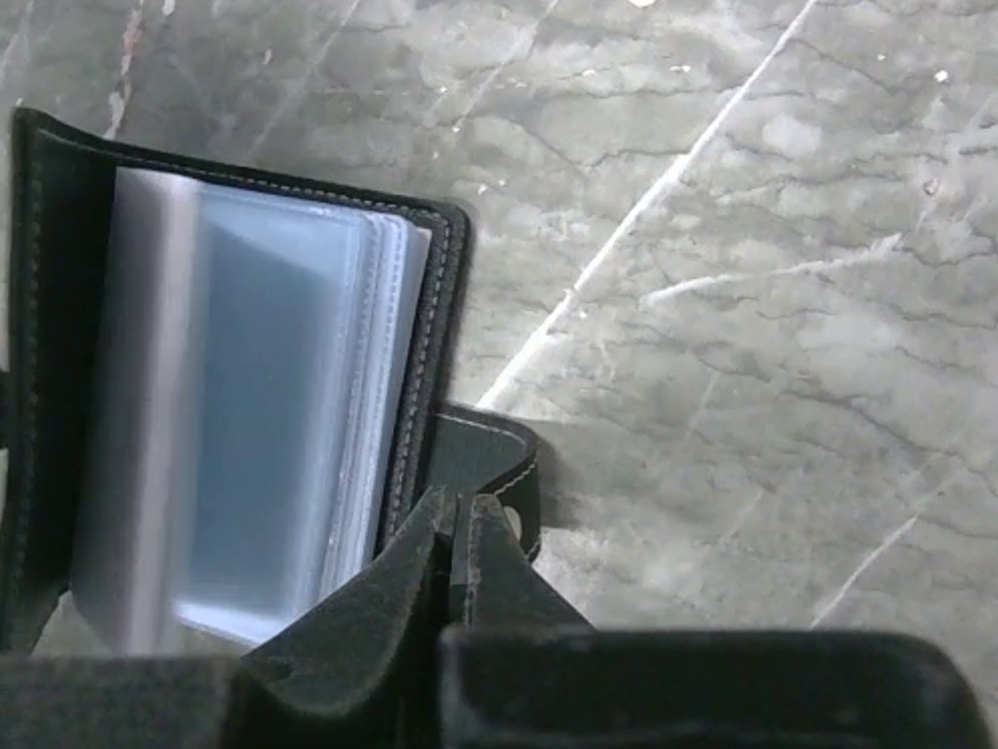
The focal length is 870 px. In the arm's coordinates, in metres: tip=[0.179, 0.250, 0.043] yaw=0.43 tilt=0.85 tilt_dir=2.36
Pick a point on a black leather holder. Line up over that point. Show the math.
Black leather holder: pixel (460, 450)
Spot straight below the gripper: (534, 482)
Gap right in the picture: about -0.015 m
Gap up in the picture: about 0.006 m
Picture right, in the arm's axes = (cos(yaw), sin(yaw)) = (cos(0.43), sin(0.43)) = (0.909, 0.417)
Picture up, in the arm's axes = (-sin(yaw), cos(yaw)) = (-0.417, 0.909)
Move = gap right * picture right + gap up * picture up = -0.015 * (0.909, 0.417) + 0.006 * (-0.417, 0.909) = (-0.016, -0.001) m
New position = tip + move = (0.179, 0.250) + (-0.016, -0.001) = (0.163, 0.249) m
Distance to move = sqrt((-0.016)^2 + (-0.001)^2) = 0.016 m
Lined up already (within 0.02 m)? 0.016 < 0.02, so yes
